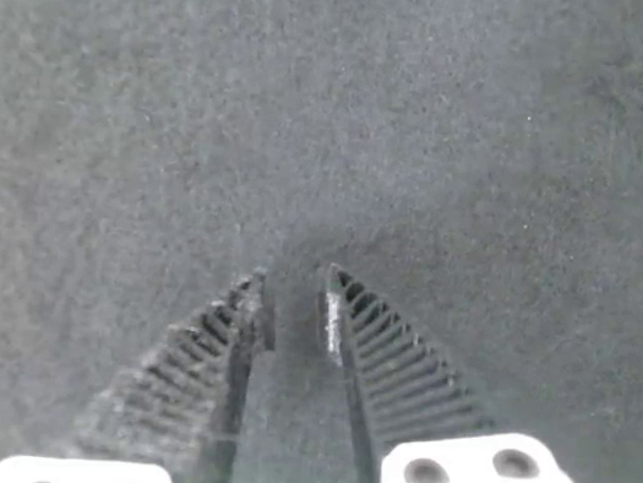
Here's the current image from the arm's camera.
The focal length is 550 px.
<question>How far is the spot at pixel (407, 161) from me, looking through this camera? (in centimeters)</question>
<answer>I'd say 14.2cm.</answer>
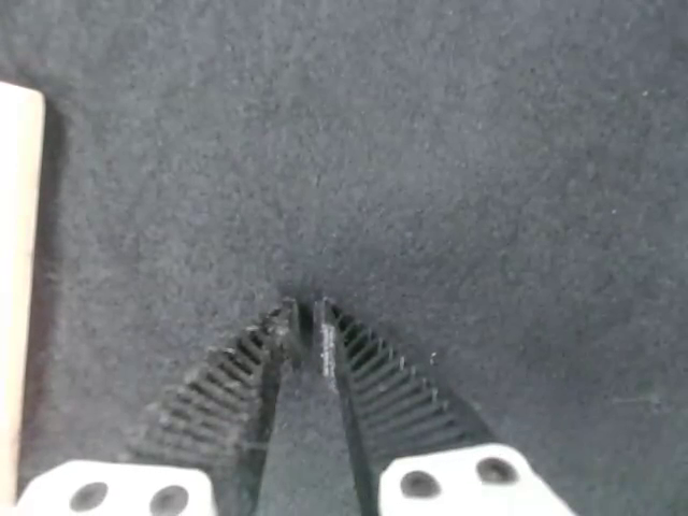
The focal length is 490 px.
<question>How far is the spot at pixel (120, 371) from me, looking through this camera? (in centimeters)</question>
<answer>I'd say 12.6cm.</answer>
